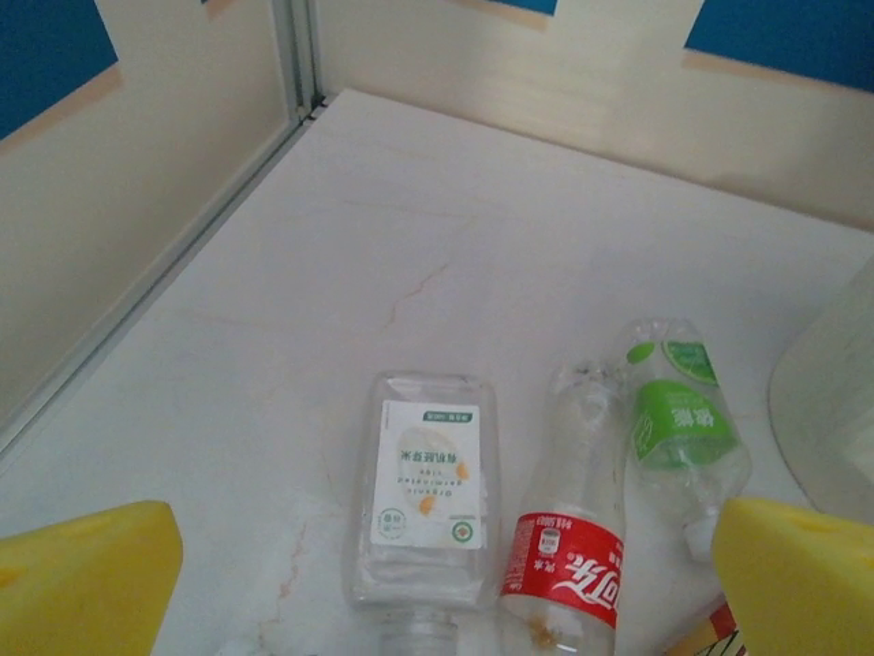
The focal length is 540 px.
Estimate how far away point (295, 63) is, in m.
0.607
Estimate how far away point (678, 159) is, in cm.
57.2
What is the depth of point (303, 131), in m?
0.597
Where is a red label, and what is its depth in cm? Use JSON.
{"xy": [566, 559], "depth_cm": 27.9}
